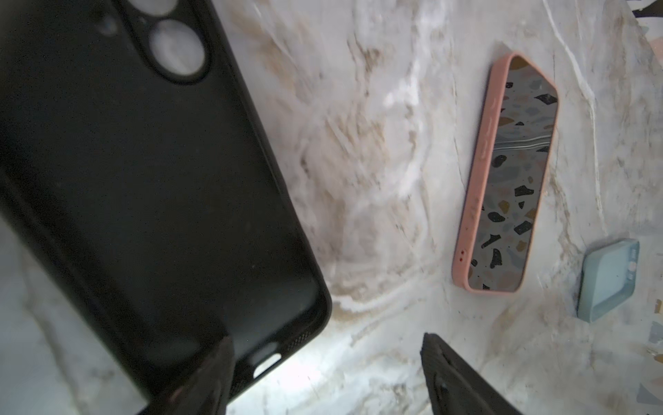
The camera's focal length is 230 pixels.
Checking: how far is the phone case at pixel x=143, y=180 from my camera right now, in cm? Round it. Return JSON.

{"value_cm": 8}

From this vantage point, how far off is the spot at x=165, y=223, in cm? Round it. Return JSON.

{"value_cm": 8}

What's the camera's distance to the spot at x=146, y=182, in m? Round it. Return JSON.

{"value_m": 0.08}

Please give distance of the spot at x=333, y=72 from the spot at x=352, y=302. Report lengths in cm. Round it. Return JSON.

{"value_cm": 11}

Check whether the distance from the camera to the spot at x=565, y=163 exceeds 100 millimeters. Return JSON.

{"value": true}

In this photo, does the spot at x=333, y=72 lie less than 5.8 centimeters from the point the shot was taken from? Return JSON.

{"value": false}

